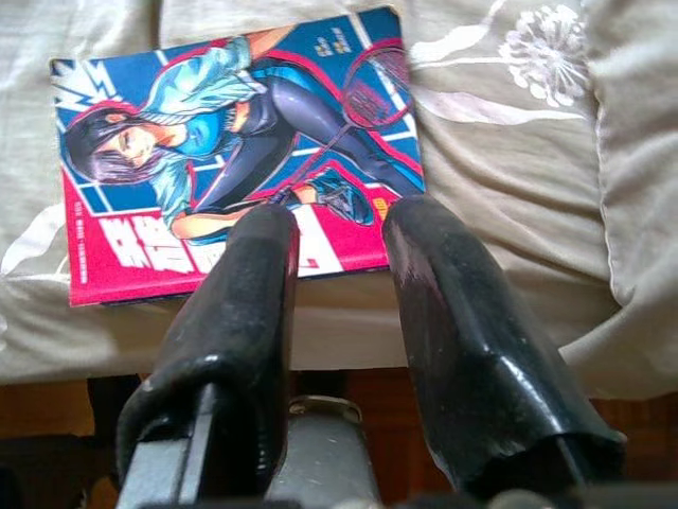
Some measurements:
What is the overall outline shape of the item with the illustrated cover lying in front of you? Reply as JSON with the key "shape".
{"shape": "rectangle"}
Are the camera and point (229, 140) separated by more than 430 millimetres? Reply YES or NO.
NO
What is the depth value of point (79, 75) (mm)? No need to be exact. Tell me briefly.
Measured from the camera, point (79, 75) is 251 millimetres away.
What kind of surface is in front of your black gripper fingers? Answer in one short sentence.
It is a soft, beige fabric surface with a pale floral pattern.
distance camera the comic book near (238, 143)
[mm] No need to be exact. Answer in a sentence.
The distance between the camera and the comic book near (238, 143) comes out to 242 millimetres.
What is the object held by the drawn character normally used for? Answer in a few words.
Hitting a ball or shuttlecock
